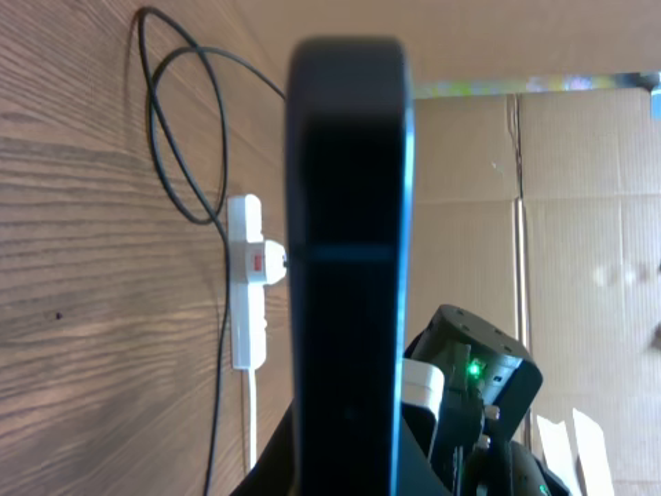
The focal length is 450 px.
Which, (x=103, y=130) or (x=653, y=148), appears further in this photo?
(x=653, y=148)

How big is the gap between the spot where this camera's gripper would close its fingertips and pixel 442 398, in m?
0.093

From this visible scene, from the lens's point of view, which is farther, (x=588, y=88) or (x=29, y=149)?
(x=588, y=88)

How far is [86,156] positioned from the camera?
0.958ft

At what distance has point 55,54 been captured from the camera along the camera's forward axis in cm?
27.0

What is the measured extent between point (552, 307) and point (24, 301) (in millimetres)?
851

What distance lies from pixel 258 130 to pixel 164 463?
1.467ft

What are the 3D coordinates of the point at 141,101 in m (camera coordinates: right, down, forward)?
(-0.148, -0.115, 0.357)

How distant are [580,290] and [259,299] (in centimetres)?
63.7

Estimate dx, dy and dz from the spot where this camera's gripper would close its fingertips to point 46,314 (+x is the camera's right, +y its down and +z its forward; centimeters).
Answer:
(-16.2, 0.3, 16.0)

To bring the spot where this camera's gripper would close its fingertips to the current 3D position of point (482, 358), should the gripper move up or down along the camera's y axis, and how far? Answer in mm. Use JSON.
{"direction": "down", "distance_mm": 27}

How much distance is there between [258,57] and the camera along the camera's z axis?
26.17 inches

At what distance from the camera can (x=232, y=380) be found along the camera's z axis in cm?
51.9

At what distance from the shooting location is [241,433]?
1.776 feet

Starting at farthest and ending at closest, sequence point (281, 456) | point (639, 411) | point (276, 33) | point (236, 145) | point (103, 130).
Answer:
point (639, 411) > point (276, 33) > point (236, 145) > point (103, 130) > point (281, 456)

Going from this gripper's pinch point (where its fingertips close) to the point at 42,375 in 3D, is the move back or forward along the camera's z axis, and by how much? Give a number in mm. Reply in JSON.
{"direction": "forward", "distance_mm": 155}

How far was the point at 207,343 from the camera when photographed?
1.504 feet

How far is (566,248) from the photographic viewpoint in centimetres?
84.3

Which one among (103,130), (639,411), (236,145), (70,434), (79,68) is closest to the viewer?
(70,434)

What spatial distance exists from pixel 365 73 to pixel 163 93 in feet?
1.277

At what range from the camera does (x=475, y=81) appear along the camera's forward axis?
2.782ft

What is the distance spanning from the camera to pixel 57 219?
0.266 m

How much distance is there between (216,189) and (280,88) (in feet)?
1.164

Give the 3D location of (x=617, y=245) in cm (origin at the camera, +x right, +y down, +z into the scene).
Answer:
(55.1, -0.4, 82.7)

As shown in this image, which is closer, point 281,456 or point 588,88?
point 281,456

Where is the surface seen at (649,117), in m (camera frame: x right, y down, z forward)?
(0.610, -0.249, 0.821)
